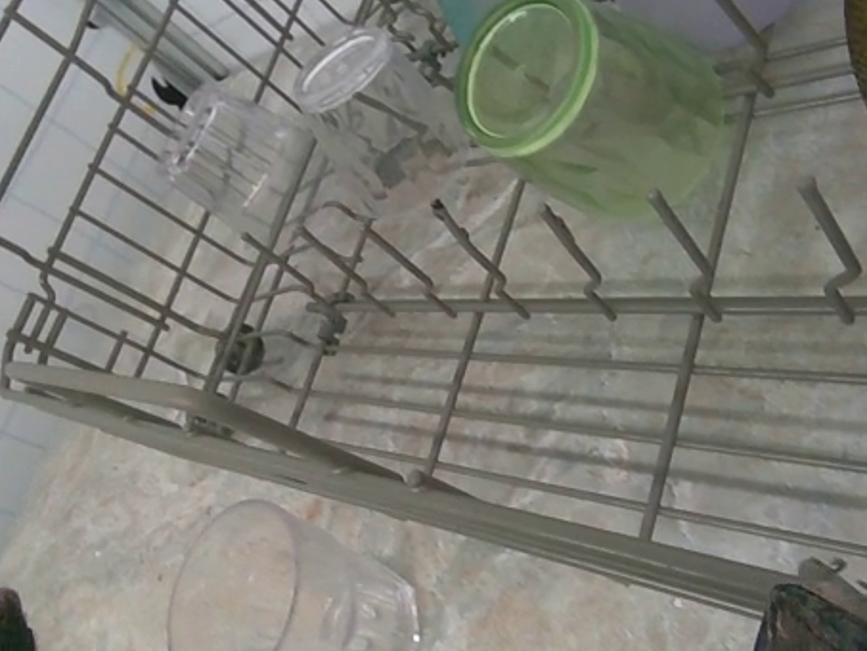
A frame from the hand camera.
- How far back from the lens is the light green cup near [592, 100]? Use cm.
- Around 26.6 cm.
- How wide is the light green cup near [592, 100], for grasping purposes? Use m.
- Approximately 0.071 m.
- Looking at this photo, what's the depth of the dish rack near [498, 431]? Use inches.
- Maybe 14.6 in.
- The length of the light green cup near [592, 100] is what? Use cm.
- Roughly 11.3 cm at its longest.
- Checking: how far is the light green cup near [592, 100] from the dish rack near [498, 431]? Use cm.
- I'd say 16.6 cm.
